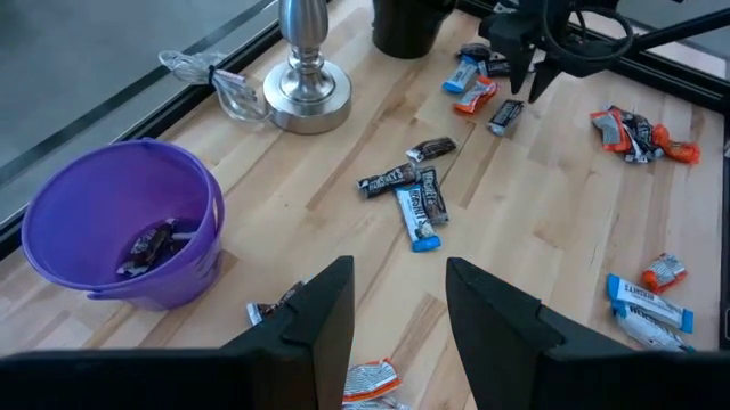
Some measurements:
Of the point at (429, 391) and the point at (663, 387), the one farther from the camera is the point at (429, 391).
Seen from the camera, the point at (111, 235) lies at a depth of fifteen inches.
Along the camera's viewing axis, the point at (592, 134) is twenty-three inches out.
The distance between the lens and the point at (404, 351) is fifteen inches.
